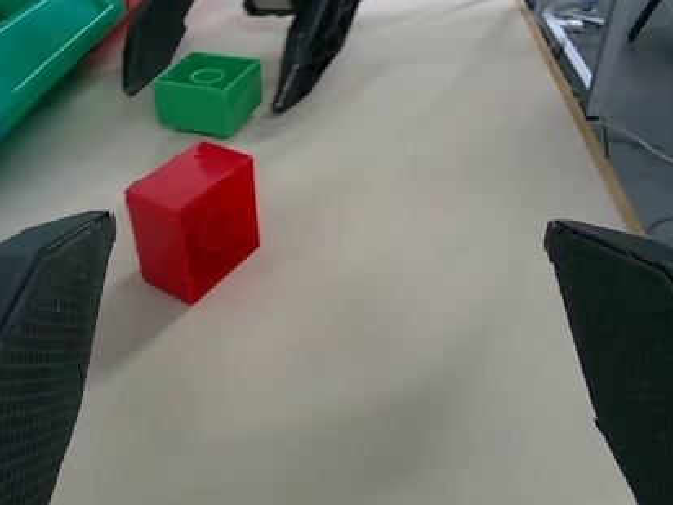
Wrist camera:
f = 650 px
Would getting the small green plastic brick at pixel (208, 95) to the red block at pixel (193, 210) involve moving it closer to the camera or farther from the camera? Closer
Ignoring left and right, is the small green plastic brick at pixel (208, 95) up or down from the red block at pixel (193, 210) in the picture? Up
Is the measured width of the red block at pixel (193, 210) below 8.6 centimetres? Yes
Does the small green plastic brick at pixel (208, 95) span less than 5.9 centimetres in width? Yes
Identify the direction, left or right, in which the small green plastic brick at pixel (208, 95) must move to be horizontally centred in the picture. Right
